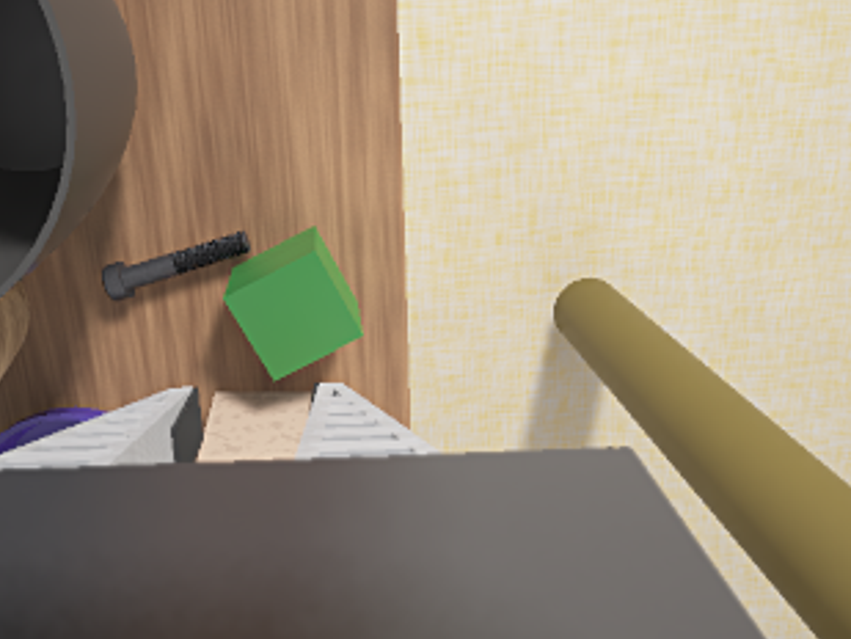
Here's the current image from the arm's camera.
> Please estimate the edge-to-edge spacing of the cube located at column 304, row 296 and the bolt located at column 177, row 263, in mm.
3
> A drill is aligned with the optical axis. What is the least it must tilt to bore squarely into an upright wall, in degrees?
67
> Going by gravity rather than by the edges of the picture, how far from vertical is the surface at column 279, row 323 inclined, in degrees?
90
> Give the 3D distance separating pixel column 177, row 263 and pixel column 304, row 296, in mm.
46
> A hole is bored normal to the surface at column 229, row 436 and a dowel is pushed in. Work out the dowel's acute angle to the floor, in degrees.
0
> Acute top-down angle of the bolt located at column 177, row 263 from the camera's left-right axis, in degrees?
16
